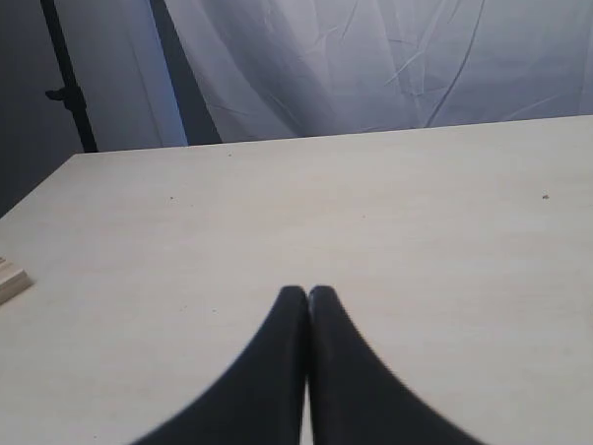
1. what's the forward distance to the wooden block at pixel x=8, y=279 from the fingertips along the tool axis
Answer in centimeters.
26.6
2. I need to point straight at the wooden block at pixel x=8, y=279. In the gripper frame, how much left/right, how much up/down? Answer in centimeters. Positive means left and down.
(25.5, 14.7)
